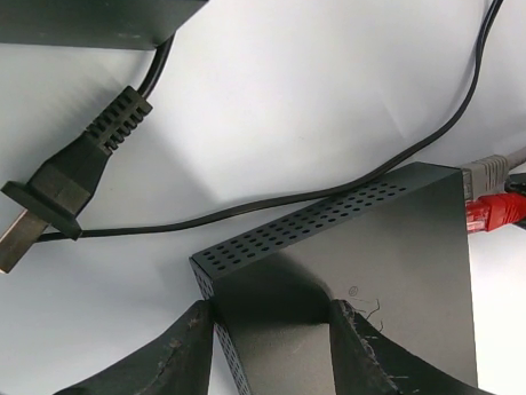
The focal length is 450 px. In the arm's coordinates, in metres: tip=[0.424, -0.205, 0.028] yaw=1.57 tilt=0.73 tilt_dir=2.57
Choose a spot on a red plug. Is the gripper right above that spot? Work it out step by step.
Red plug: at (492, 212)
Where the gripper would land: (272, 312)
Error right in the image ≈ 0.104 m
Error up in the image ≈ 0.024 m
Image right, in the arm's axes = (cos(yaw), sin(yaw)) = (cos(1.57), sin(1.57)) = (0.001, 1.000)
Image up, in the arm's axes = (-sin(yaw), cos(yaw)) = (-1.000, 0.001)
Move = error right · image right + error up · image up = 0.104 · (0.001, 1.000) + 0.024 · (-1.000, 0.001) = (-0.024, 0.104) m
Goal = tip + move = (0.424, -0.205) + (-0.024, 0.104) = (0.400, -0.101) m
Distance to move = √((-0.024)² + 0.104²) = 0.107 m
Lined up (within 0.02 m)? 0.107 ≥ 0.02, so no
